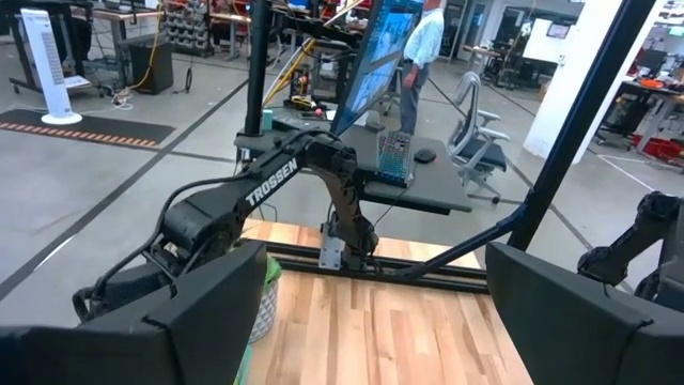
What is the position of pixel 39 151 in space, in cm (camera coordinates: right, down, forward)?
(-230.8, -33.6, 258.1)

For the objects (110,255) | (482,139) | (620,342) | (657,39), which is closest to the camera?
(620,342)

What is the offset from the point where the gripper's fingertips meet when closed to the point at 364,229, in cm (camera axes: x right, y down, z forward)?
(3.4, 5.4, 64.8)

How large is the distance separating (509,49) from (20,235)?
5.706 metres

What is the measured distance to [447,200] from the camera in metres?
1.111

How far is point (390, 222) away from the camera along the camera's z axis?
2437mm

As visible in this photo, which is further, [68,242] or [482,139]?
[482,139]

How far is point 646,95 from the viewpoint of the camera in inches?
187.82

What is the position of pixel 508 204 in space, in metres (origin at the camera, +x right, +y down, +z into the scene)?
(1.412, 0.077, 2.982)

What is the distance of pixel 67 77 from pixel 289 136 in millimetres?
4212

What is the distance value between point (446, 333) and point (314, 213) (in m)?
1.763

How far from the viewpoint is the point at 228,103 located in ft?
13.384

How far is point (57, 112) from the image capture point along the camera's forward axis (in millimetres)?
3020

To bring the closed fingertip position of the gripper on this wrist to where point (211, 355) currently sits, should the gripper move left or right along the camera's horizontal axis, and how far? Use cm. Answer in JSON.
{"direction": "left", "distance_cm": 3.8}

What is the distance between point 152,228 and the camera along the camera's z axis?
6.761 feet

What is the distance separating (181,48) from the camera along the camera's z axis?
523.9 cm

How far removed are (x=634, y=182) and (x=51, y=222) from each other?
18.061ft

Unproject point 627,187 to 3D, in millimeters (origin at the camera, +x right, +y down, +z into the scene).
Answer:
(3169, -92, 3832)

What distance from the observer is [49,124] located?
9.725 ft

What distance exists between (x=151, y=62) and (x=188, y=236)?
415.5 centimetres

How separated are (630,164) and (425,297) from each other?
5.244 metres

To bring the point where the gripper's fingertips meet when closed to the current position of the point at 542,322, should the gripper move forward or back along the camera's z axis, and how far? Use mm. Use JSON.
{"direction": "back", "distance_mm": 30}

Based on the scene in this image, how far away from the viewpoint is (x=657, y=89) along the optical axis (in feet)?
14.765

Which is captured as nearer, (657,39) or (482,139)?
(482,139)

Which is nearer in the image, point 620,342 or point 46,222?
point 620,342

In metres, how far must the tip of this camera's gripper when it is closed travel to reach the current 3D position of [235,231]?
0.332

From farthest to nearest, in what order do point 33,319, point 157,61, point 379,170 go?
1. point 157,61
2. point 33,319
3. point 379,170
